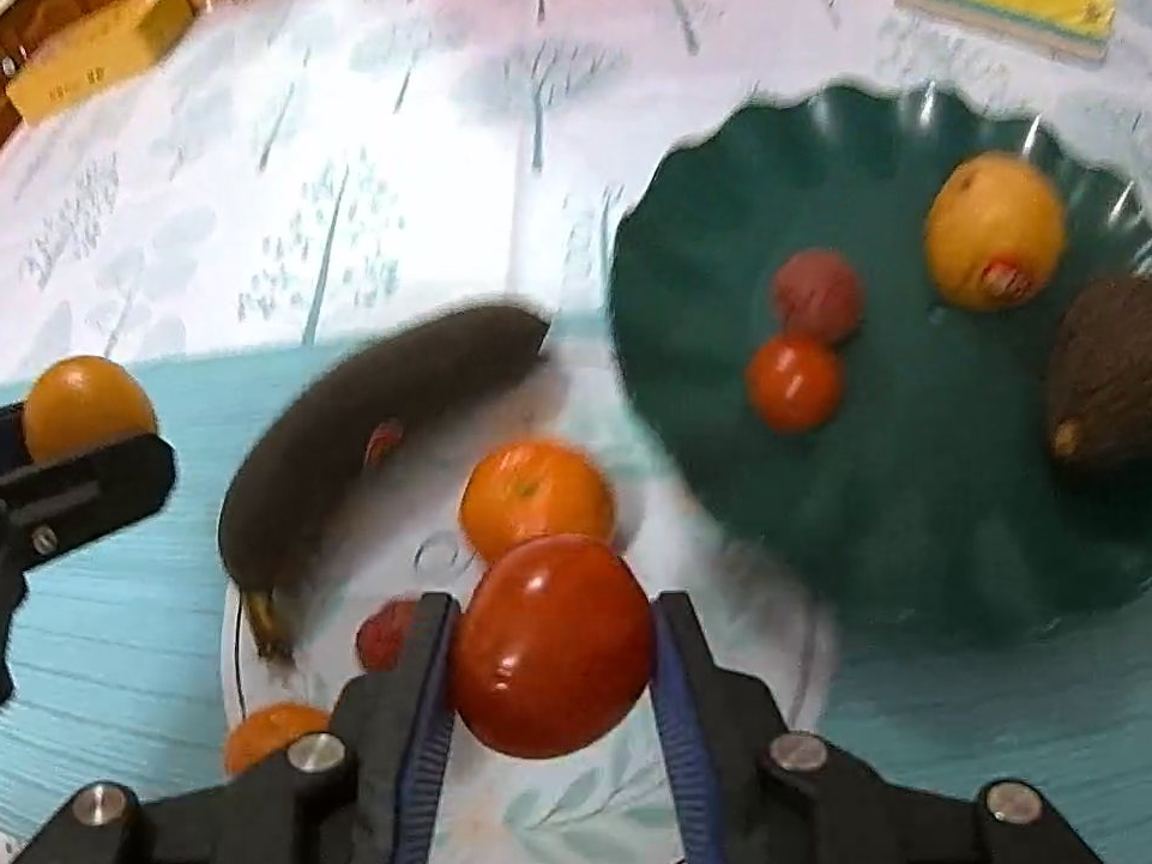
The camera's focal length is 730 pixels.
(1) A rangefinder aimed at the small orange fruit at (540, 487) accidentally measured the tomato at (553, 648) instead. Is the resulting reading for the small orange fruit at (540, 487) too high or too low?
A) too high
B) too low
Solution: B
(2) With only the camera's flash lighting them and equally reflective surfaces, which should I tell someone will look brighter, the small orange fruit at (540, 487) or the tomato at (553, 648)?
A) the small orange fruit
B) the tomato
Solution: B
